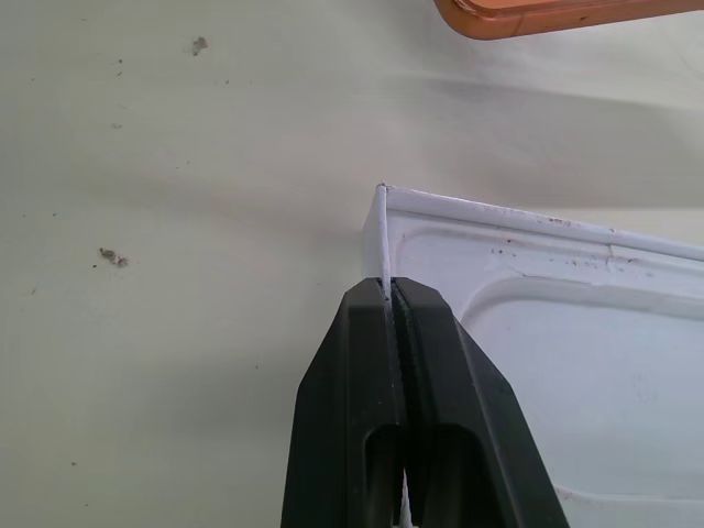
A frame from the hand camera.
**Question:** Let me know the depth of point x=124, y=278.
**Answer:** about 109 mm

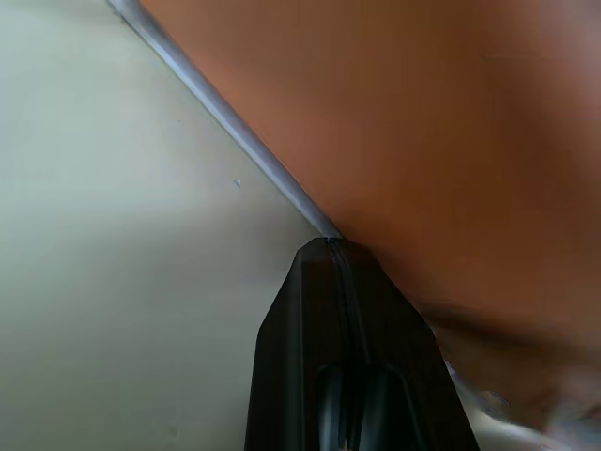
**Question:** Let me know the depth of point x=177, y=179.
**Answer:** about 100 mm

